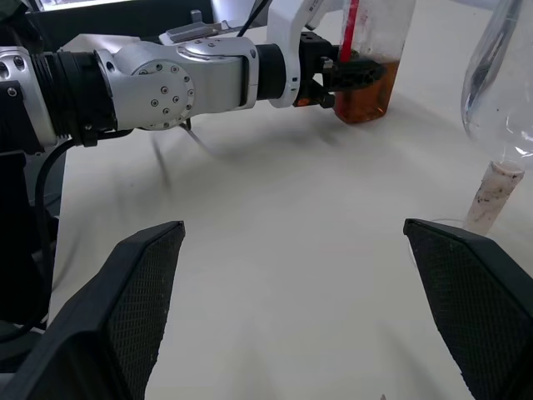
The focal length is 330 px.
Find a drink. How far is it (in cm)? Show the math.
Pixel: (364, 92)
Edges: (338, 117), (394, 82)
Size in the image = √((394 - 338)² + (117 - 82)²) = 66 px
True size ≈ 6.8 cm
Depth = focal length × true size / size in the image = 330 × 6.8 / 66 = 34.0 cm
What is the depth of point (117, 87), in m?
0.24
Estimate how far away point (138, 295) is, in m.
0.07
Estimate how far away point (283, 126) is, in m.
0.37
